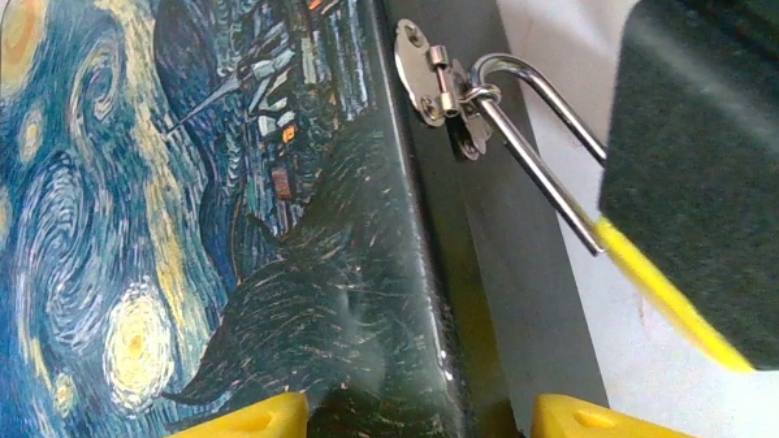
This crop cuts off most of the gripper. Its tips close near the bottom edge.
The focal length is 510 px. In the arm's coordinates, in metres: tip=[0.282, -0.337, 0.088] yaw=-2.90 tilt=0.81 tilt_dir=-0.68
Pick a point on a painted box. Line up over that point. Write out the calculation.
Painted box: pixel (156, 182)
Where the gripper would land: (425, 423)
Error right in the picture ~ -0.076 m
Error up in the picture ~ 0.055 m
Picture right, in the arm's axes = (cos(yaw), sin(yaw)) = (cos(-2.90), sin(-2.90)) = (-0.971, -0.239)
Picture up, in the arm's axes = (-sin(yaw), cos(yaw)) = (0.239, -0.971)
Move = error right * picture right + error up * picture up = -0.076 * (-0.971, -0.239) + 0.055 * (0.239, -0.971) = (0.087, -0.035) m
Target = tip + move = (0.282, -0.337) + (0.087, -0.035) = (0.369, -0.372) m
Length of the move = sqrt(0.087**2 + (-0.035)**2) = 0.094 m
Lined up to begin with (within 0.02 m)? 0.094 >= 0.02, so no
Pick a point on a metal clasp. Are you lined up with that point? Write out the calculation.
Metal clasp: pixel (422, 70)
Where the gripper would land: (425, 423)
Error right in the picture ~ 0.005 m
Error up in the picture ~ 0.065 m
Picture right, in the arm's axes = (cos(yaw), sin(yaw)) = (cos(-2.90), sin(-2.90)) = (-0.971, -0.239)
Picture up, in the arm's axes = (-sin(yaw), cos(yaw)) = (0.239, -0.971)
Move = error right * picture right + error up * picture up = 0.005 * (-0.971, -0.239) + 0.065 * (0.239, -0.971) = (0.011, -0.064) m
Target = tip + move = (0.282, -0.337) + (0.011, -0.064) = (0.293, -0.401) m
Length of the move = sqrt(0.011**2 + (-0.064)**2) = 0.065 m
Lined up (within 0.02 m)? 0.065 >= 0.02, so no
